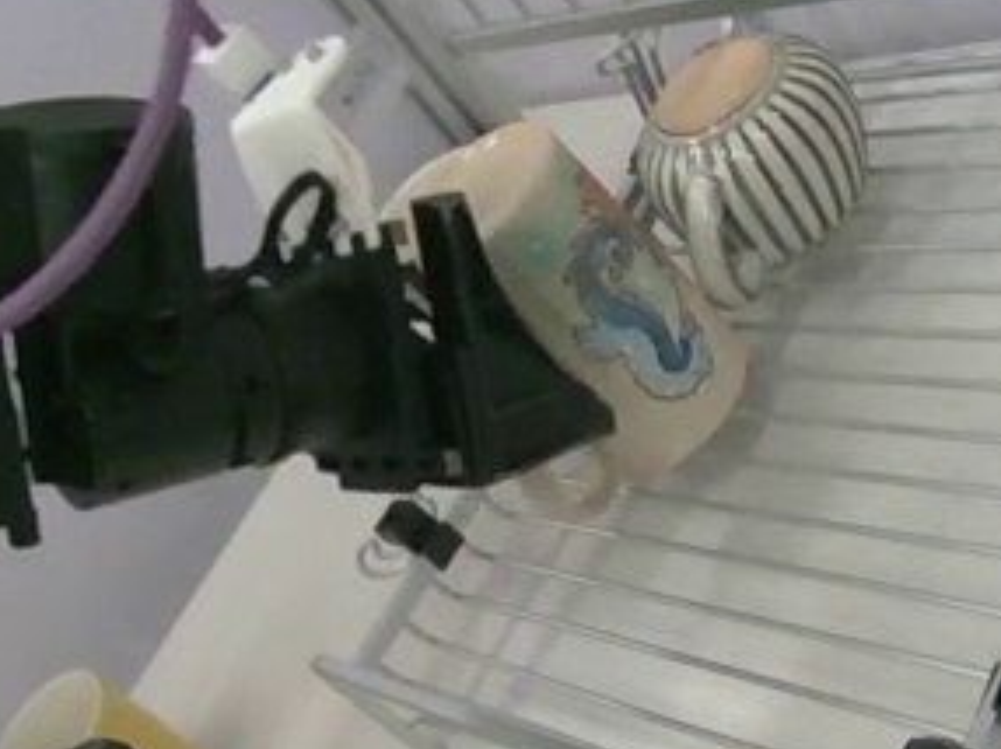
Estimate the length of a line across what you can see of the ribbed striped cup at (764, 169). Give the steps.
True span ≈ 9.8 cm
Opposite edges: (682, 71), (821, 238)
Apparent span = √((821 − 682)² + (238 − 71)²) = 217 px
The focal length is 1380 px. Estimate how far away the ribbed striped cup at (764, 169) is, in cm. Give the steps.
Depth = focal length × true span ÷ apparent span = 1380 × 9.8 ÷ 217 = 62.3 cm
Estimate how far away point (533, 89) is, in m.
0.95
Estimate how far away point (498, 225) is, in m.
0.52
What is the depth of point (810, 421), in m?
0.63
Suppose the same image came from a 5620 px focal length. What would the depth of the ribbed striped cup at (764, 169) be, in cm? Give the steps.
Depth = focal length × true span ÷ apparent span = 5620 × 9.8 ÷ 217 = 253.8 cm
